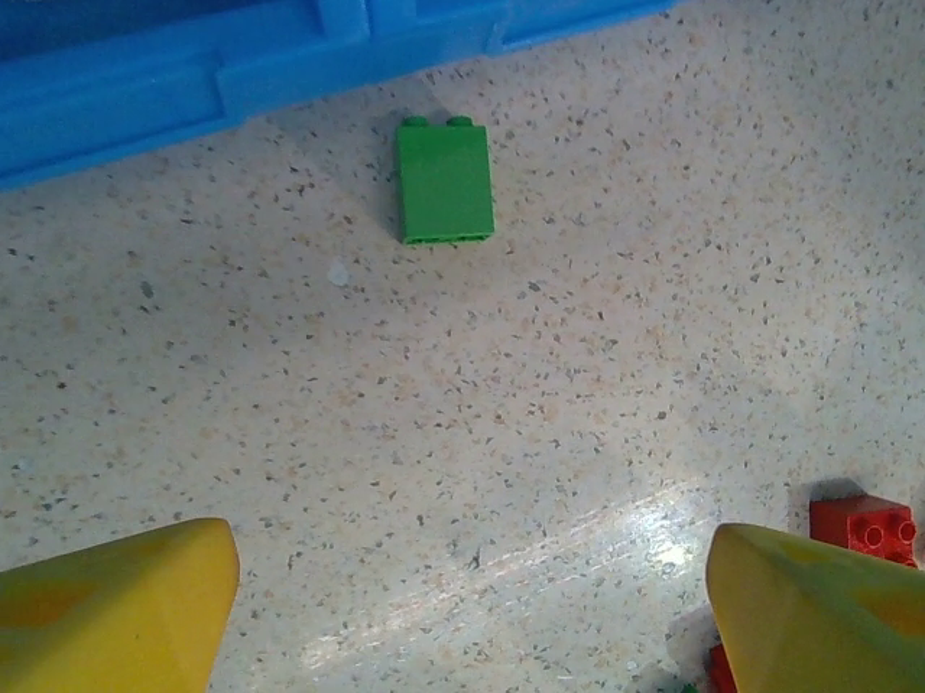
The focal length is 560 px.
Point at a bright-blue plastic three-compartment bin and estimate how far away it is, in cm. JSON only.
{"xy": [107, 80], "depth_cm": 13.5}
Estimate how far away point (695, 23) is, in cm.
22.7
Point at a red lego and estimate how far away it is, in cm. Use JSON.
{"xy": [872, 526], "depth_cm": 22.0}
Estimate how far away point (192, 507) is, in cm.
19.2
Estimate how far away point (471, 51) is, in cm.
17.9
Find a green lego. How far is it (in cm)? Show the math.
Position in the image: (444, 169)
Edge pixels: (441, 127), (449, 242)
Size in pixels = sqrt((449 - 441)^2 + (242 - 127)^2) = 115 px
True size: about 3.9 cm
Distance = focal length * true size / size in pixels = 560 * 3.9 / 115 = 19.0 cm
